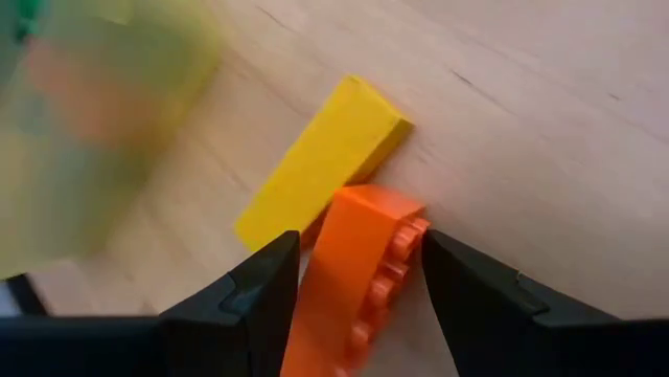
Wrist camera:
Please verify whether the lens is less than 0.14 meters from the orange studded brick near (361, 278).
Yes.
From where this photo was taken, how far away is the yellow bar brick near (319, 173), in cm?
11.8 centimeters.
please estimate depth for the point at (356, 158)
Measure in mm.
111 millimeters.
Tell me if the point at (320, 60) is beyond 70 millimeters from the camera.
Yes.
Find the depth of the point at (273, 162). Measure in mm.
146 millimeters.
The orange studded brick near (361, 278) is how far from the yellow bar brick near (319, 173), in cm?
4.0 centimeters.
